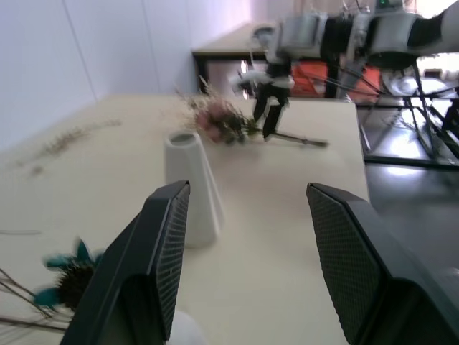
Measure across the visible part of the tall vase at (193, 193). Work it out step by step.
Real span ≈ 14.2 cm
Edge pixels: (175, 132), (209, 243)
Span in the image = √((209 − 175)² + (243 − 132)²) = 116 px
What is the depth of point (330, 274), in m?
0.085
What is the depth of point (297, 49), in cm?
45.2
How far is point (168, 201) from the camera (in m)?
0.079
